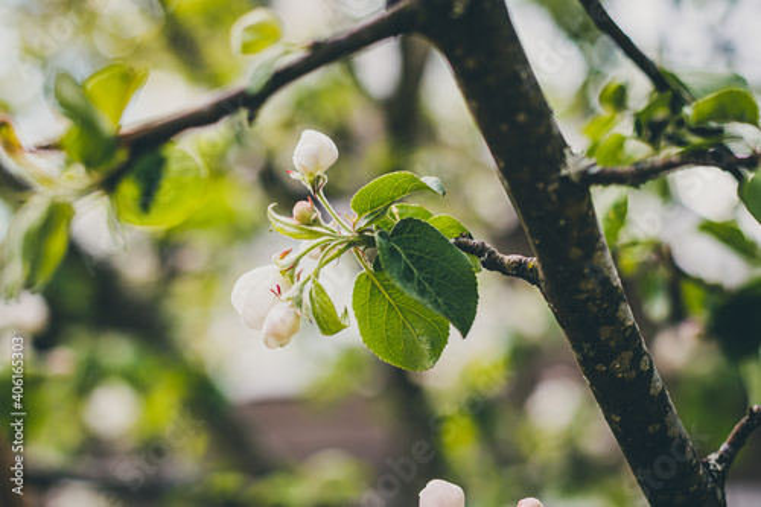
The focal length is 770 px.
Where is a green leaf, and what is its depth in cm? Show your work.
Pixel: (431, 270)
Endpoints: (393, 230), (474, 317)
Apparent size = sqrt((474 - 393)**2 + (317 - 230)**2) = 119 px
Physical size ~ 3.4 cm
Depth = focal length * physical size / apparent size = 770 * 3.4 / 119 = 22.0 cm
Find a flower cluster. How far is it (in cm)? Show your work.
Pixel: (282, 277)
Endpoints: (265, 343), (324, 134)
Apparent size = sqrt((324 - 265)**2 + (343 - 134)**2) = 217 px
Physical size ~ 7.0 cm
Depth = focal length * physical size / apparent size = 770 * 7.0 / 217 = 24.8 cm
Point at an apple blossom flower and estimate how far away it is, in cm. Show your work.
Pixel: (257, 294)
Endpoints: (242, 320), (276, 267)
Apparent size = sqrt((276 - 242)**2 + (320 - 267)**2) = 63 px
Physical size ~ 2.1 cm
Depth = focal length * physical size / apparent size = 770 * 2.1 / 63 = 25.7 cm
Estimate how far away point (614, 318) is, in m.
0.225
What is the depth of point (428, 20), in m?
0.209
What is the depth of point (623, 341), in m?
0.226
